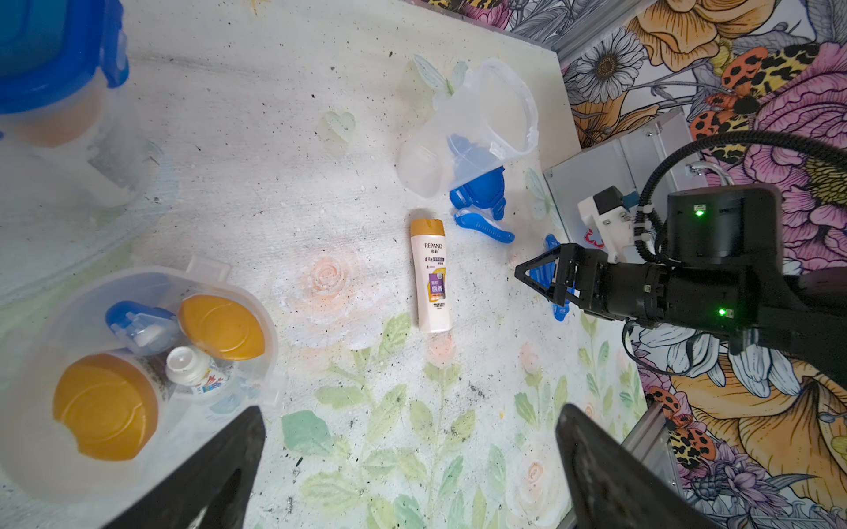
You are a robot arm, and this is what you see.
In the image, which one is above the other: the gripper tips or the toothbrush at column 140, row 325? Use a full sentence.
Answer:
The toothbrush at column 140, row 325 appears above the gripper tips in the image.
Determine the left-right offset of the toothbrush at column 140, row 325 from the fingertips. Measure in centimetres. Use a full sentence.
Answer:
Measured sideways from the fingers, the position of the toothbrush at column 140, row 325 is 12.3 centimetres to the left.
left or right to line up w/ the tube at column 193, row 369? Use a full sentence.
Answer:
With respect to the fingers, the tube at column 193, row 369 is located on the left.
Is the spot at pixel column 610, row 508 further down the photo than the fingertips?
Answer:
Yes.
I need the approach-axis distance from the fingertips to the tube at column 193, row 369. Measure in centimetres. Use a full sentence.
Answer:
Ignoring sideways offset, the tube at column 193, row 369 is ahead of the fingertips along the gripper's pointing direction by 4.7 centimetres.
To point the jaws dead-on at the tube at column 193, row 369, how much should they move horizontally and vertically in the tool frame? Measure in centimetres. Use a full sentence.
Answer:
The alignment correction needed for the tube at column 193, row 369 in the tool frame is 11.1 centimetres to the left and 2.7 centimetres down.
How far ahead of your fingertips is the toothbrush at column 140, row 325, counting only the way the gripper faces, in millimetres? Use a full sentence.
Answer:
Ignoring sideways offset, the toothbrush at column 140, row 325 is ahead of the fingertips along the gripper's pointing direction by 43 millimetres.
